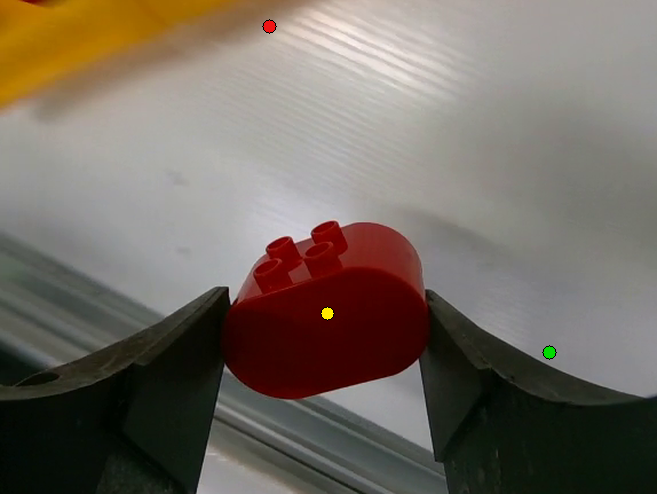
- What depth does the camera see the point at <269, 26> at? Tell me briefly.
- Somewhere near 20.2 cm.
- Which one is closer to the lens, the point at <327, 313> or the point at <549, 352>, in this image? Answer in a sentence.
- The point at <327, 313> is nearer the lens.
